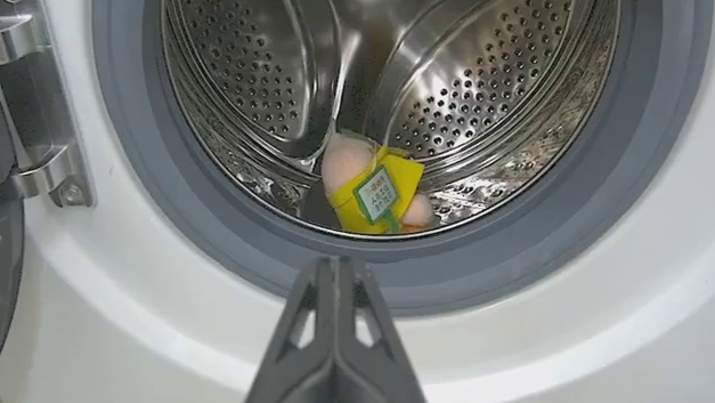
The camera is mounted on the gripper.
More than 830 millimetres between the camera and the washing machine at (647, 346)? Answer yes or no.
No
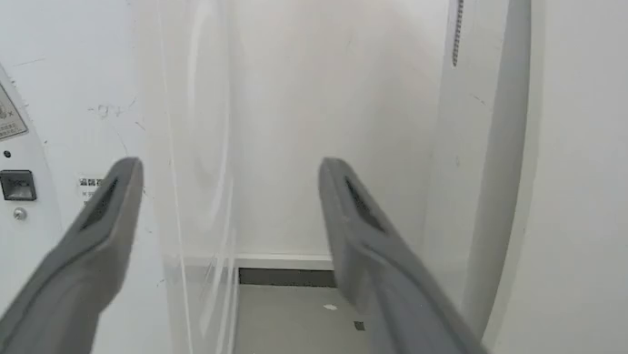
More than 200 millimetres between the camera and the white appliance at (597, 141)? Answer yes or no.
Yes
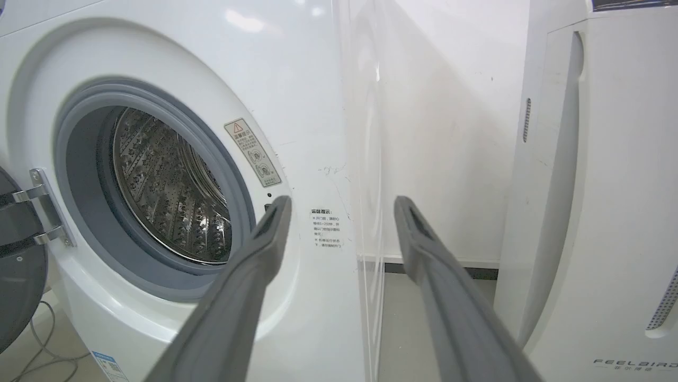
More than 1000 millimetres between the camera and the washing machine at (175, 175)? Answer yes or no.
No
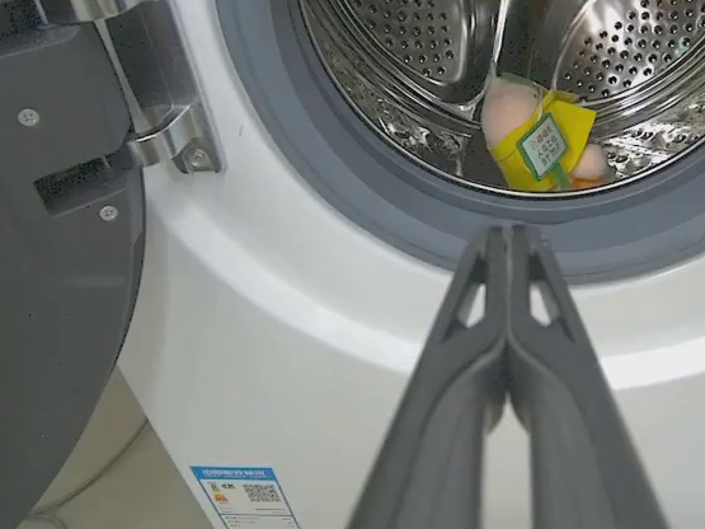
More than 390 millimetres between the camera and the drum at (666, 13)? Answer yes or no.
Yes
